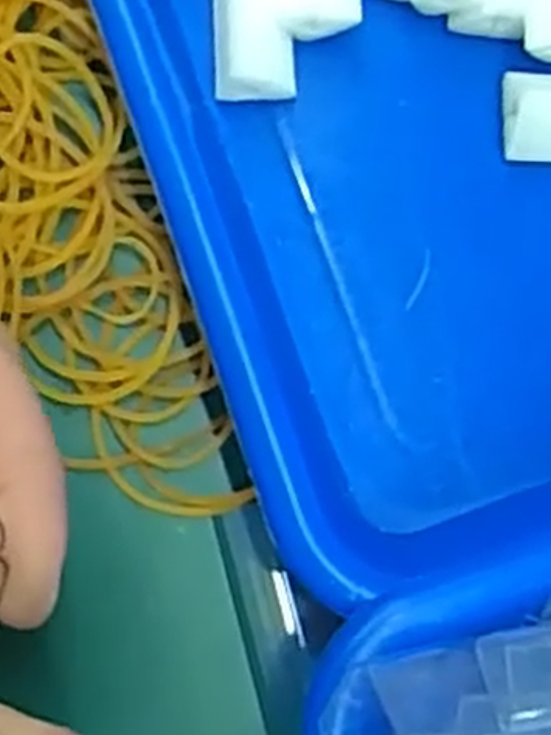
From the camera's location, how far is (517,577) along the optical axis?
0.773 feet

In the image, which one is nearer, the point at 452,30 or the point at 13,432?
the point at 13,432

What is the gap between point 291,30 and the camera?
0.267m

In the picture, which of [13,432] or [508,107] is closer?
[13,432]

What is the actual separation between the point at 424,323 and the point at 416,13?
0.245 feet

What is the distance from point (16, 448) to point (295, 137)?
12.6cm

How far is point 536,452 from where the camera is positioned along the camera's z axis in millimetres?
267

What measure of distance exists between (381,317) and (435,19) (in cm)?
7.3

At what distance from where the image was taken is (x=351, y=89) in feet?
0.908

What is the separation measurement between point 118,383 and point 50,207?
0.042 metres

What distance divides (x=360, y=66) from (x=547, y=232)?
0.059 metres

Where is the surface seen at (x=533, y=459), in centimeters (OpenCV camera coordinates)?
(5.8, 2.1, 26.7)

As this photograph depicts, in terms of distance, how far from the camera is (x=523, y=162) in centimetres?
27.4

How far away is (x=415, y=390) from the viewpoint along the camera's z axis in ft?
0.881

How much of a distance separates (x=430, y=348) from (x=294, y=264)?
0.037 m

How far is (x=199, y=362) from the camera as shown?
26.3cm

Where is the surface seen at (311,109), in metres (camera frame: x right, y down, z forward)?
(0.008, -0.061, 0.275)

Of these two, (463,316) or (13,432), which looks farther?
(463,316)

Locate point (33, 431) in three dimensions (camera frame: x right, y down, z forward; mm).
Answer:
(-37, 10, 180)

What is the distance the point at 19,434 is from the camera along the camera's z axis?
0.179 metres

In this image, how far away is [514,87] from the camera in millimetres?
271
